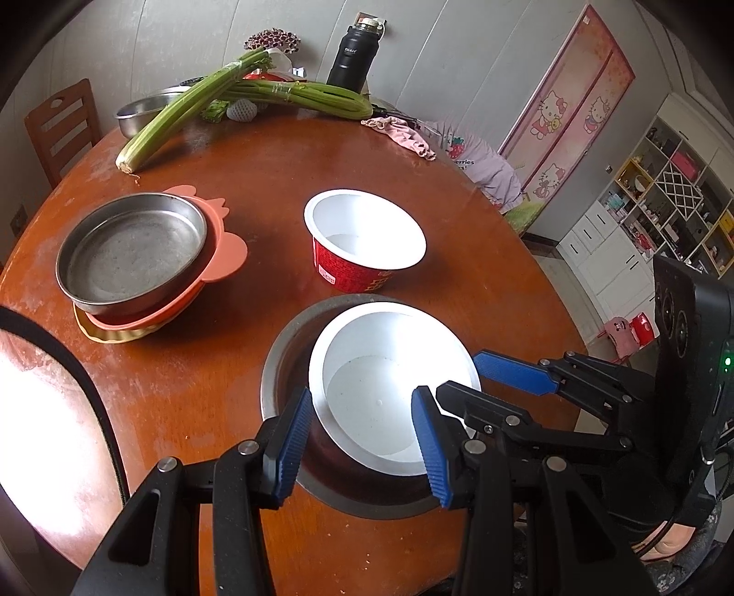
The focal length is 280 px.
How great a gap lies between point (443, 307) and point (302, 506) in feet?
0.737

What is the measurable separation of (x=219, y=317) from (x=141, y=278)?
0.073 meters

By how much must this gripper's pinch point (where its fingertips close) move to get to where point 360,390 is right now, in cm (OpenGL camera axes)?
(-0.2, -0.8, -3.8)

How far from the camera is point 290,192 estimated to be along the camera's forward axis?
1.039 feet

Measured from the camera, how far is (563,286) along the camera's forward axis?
2197 millimetres

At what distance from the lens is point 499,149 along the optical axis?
1.361 metres

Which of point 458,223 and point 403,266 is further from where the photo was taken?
point 458,223

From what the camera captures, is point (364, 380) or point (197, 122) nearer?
point (364, 380)

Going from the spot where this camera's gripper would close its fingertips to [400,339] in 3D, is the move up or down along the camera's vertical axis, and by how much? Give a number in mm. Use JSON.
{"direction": "up", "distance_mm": 23}

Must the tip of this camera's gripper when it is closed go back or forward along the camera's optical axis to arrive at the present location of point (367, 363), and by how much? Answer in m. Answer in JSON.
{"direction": "forward", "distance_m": 0.049}

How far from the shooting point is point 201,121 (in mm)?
390

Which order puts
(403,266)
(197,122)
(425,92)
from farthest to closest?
(425,92) → (197,122) → (403,266)

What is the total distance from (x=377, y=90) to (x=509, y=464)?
1.368 meters

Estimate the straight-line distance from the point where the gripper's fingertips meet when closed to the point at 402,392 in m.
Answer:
0.051

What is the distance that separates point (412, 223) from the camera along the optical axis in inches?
10.09

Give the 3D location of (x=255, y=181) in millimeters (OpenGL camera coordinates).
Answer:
(-141, 180, -313)

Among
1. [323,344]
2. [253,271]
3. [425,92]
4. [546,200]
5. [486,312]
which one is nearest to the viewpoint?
[323,344]

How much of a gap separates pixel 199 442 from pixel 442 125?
1367 millimetres

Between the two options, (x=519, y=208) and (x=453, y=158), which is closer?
(x=453, y=158)

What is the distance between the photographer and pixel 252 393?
0.582ft

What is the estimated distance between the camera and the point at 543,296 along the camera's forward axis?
379mm

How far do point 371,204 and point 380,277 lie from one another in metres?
0.087

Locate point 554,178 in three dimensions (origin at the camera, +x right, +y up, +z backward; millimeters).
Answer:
(1501, 1118, -1631)

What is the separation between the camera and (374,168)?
1.408 ft

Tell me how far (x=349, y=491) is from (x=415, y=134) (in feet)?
2.256

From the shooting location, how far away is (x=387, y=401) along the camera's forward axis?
0.555ft

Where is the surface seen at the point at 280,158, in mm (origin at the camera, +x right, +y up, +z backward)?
(-126, 245, -362)
